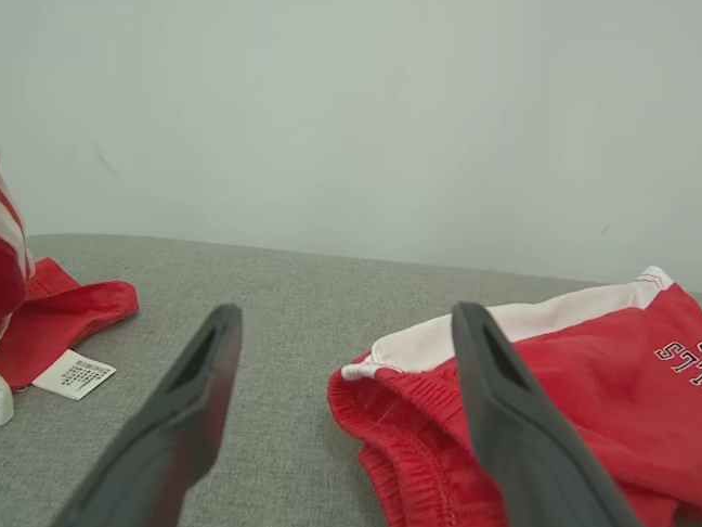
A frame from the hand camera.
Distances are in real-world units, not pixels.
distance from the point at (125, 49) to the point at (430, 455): 494 mm.
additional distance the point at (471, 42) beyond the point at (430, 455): 322 mm.
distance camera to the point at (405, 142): 548 mm.
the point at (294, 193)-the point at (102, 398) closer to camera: The point at (102, 398).
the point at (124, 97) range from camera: 529 mm.
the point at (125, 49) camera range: 511 mm.
